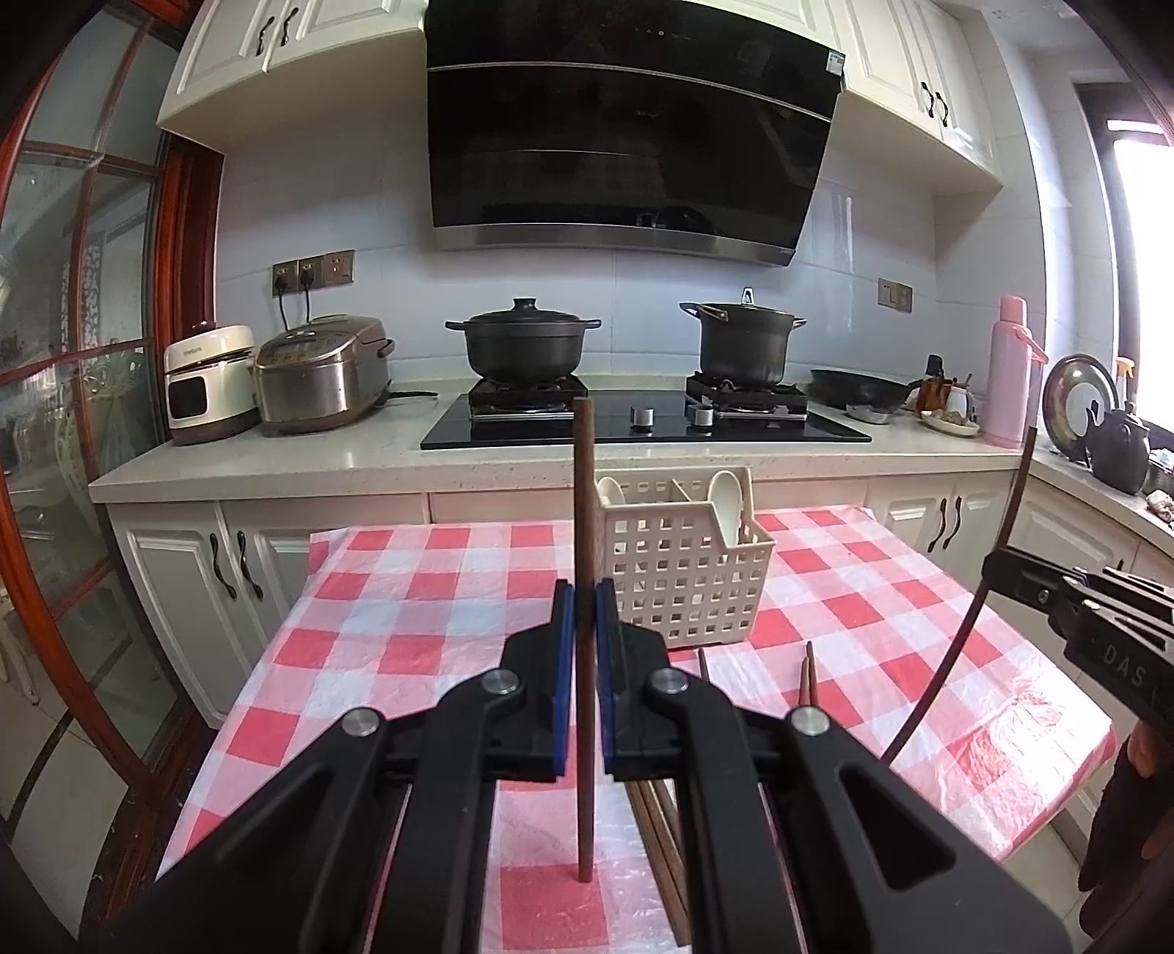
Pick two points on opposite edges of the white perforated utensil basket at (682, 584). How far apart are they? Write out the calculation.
Actual span ≈ 16.0 cm
Edges: (681, 468), (693, 645)
Span in pixels = √((693 - 681)² + (645 - 468)²) = 177 px
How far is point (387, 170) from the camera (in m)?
0.89
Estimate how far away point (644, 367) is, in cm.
117.9
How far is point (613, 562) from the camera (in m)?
0.34
